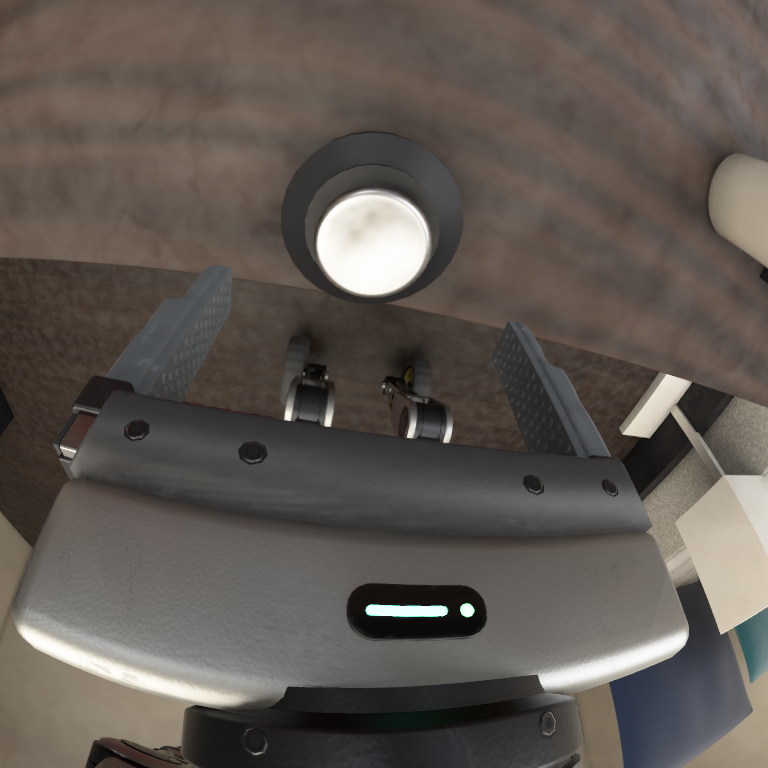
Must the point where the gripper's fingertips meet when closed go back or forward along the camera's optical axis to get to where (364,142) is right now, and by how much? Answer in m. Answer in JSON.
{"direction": "forward", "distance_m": 0.032}

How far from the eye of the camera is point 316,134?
20.8cm

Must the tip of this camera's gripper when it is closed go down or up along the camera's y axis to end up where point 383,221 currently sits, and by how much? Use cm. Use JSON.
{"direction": "up", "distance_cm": 5.0}

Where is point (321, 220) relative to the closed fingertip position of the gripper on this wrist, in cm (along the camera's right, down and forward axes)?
(-2.5, -5.1, 2.4)

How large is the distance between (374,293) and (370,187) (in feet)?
0.183

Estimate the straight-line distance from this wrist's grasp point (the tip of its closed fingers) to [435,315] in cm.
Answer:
101.7

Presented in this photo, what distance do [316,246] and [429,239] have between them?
56mm

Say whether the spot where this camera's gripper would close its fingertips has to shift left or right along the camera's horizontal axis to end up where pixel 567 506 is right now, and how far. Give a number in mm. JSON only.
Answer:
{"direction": "right", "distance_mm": 40}

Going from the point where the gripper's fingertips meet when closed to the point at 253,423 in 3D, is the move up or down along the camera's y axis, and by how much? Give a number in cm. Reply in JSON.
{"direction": "down", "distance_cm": 3.5}

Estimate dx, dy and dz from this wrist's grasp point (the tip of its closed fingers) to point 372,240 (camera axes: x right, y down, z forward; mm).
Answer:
(-1, -42, 31)

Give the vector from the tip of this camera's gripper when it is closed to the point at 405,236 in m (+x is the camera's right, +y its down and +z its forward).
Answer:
(0.016, -0.044, 0.030)

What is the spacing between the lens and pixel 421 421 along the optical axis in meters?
0.753

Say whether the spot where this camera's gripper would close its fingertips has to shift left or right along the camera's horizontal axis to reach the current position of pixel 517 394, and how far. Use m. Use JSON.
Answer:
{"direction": "right", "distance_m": 0.054}

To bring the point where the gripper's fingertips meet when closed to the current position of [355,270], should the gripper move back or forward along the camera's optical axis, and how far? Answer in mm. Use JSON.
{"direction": "forward", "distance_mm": 41}

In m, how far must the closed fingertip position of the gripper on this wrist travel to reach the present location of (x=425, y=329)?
1.037

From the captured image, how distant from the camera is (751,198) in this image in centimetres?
17.1

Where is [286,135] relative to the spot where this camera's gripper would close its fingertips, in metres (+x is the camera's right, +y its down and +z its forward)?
(-0.057, -0.130, 0.057)

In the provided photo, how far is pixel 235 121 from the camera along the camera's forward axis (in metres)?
0.197

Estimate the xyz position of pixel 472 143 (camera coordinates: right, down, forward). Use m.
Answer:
(0.057, -0.156, 0.214)

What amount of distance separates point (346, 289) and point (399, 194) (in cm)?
5.7
